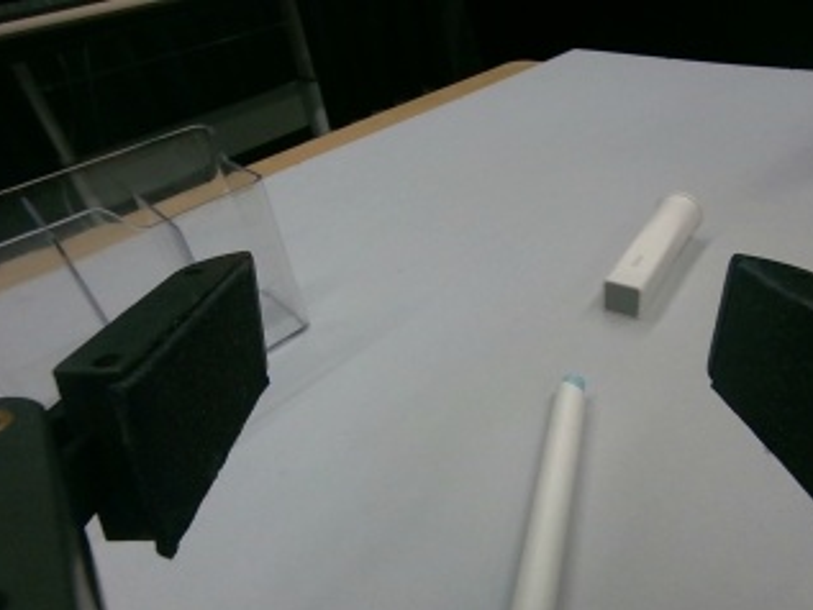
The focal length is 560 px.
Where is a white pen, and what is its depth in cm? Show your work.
Pixel: (555, 488)
Edge pixels: (533, 495), (574, 502)
Size in pixels = √((574 − 533)² + (502 − 495)²) = 42 px
True size ≈ 1.4 cm
Distance from the camera = focal length × true size / size in pixels = 560 × 1.4 / 42 = 18.7 cm
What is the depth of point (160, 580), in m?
0.188
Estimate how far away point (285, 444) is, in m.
0.233
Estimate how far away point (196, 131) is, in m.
0.273
